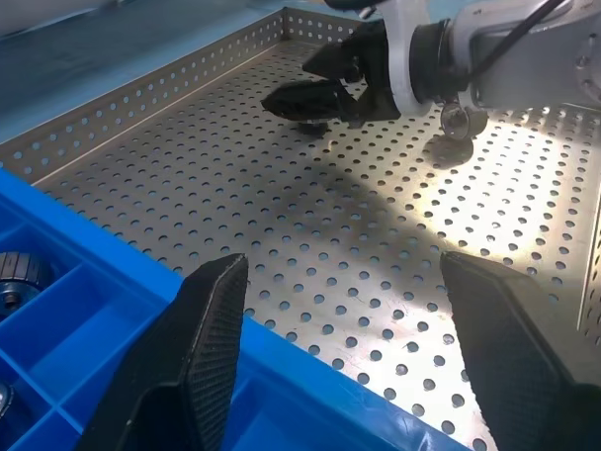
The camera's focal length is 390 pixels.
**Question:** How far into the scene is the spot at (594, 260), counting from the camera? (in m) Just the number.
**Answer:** 0.244

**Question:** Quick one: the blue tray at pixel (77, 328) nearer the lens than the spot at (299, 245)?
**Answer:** yes

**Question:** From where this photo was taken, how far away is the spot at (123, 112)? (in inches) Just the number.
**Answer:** 14.5

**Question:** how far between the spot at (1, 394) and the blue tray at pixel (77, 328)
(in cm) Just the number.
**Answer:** 4.8

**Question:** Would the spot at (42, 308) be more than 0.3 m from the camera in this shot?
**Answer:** no

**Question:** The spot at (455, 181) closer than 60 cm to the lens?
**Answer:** yes

